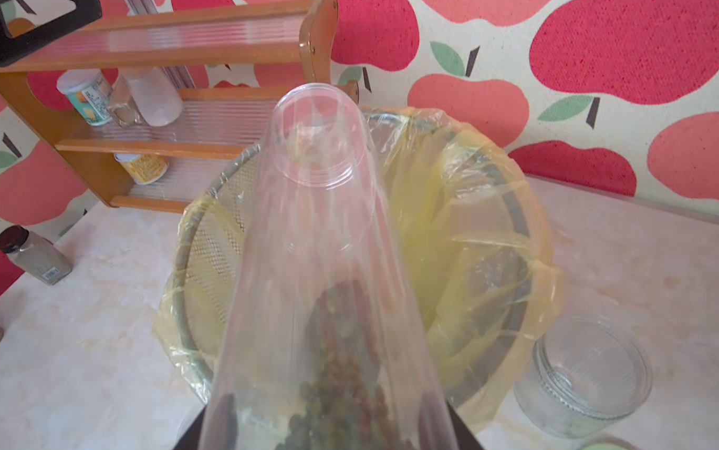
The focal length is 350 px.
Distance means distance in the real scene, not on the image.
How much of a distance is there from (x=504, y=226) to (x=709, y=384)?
368 mm

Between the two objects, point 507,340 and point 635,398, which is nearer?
point 507,340

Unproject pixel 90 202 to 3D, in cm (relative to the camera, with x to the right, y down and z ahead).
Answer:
(-59.7, -4.7, 71.9)

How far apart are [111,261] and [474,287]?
627mm

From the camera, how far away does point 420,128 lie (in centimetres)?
28.9

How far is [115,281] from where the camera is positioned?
0.560 meters

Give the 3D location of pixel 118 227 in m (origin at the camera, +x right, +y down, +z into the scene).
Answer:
(-0.463, 0.005, 0.629)

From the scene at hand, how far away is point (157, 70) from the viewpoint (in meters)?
0.488

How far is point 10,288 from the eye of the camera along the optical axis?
0.572 metres

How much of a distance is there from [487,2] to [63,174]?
80.9 centimetres

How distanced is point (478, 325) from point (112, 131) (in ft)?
2.044

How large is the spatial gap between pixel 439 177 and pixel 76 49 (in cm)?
47.8

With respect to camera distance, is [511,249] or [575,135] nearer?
[511,249]

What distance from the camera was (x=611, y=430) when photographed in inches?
15.57

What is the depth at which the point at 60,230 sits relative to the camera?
2.213 feet

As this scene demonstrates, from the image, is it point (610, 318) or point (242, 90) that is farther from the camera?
point (242, 90)

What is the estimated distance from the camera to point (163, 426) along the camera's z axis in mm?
430

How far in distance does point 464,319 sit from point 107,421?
0.489 meters

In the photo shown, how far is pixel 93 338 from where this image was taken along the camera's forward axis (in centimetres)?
50.7

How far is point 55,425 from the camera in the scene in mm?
442

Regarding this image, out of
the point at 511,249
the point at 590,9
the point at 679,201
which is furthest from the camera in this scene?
the point at 679,201

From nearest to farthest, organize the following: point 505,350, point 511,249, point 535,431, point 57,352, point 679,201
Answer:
1. point 505,350
2. point 511,249
3. point 535,431
4. point 57,352
5. point 679,201

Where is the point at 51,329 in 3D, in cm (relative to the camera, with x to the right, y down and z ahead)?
(-49.8, 15.7, 52.1)
